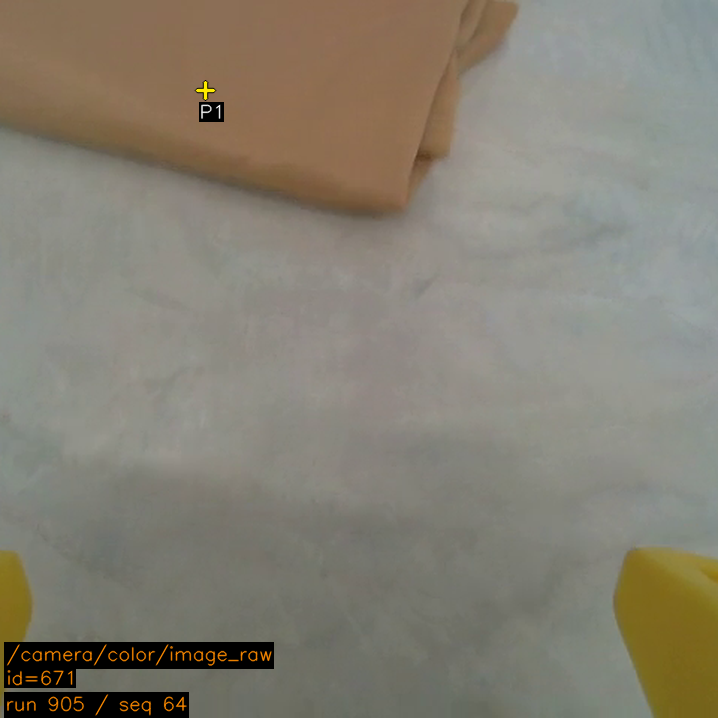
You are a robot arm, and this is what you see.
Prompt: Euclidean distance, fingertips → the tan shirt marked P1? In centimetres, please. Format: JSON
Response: {"estimate_cm": 19.3}

